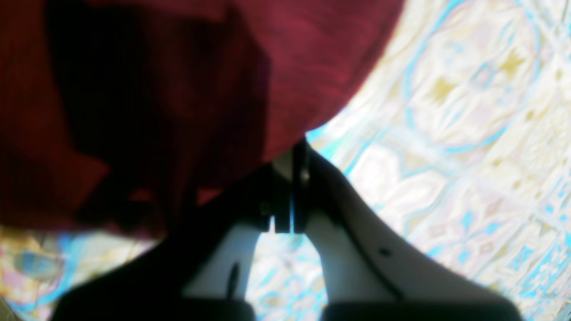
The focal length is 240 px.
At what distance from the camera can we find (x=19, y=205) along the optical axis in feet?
0.32

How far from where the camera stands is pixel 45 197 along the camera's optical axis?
9.9cm

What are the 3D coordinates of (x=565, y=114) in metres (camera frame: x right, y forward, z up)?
(0.168, 0.143, 0.028)

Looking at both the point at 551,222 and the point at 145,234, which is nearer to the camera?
the point at 145,234

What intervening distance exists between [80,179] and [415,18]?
153 mm

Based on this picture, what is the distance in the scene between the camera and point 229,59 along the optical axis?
9.7 centimetres

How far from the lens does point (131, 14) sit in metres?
0.08

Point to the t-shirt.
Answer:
[290, 54]

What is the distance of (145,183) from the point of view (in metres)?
0.11

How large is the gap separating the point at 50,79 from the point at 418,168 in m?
0.17

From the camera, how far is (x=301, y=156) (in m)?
0.09

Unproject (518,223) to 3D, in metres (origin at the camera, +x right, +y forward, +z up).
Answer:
(0.172, 0.177, -0.046)

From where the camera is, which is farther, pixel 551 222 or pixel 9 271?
pixel 551 222

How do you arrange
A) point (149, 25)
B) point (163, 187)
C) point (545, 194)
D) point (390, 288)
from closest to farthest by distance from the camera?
point (390, 288) → point (149, 25) → point (163, 187) → point (545, 194)

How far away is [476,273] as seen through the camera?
193 mm

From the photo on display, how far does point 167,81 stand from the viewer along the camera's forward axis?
0.312ft

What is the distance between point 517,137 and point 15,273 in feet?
0.88

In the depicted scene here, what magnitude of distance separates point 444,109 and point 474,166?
4.8 centimetres
